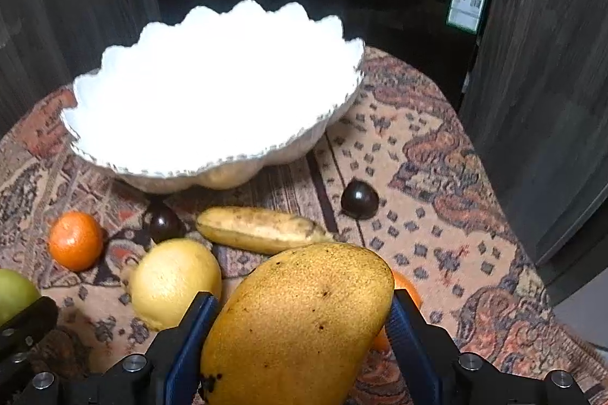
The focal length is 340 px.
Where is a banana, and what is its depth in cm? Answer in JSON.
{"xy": [267, 232], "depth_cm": 21.6}
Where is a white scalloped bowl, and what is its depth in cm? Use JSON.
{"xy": [213, 144], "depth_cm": 29.4}
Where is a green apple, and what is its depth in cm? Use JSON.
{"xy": [19, 293], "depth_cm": 12.8}
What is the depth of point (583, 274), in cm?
45.5
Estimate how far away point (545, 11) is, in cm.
28.4
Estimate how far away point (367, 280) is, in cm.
10.1
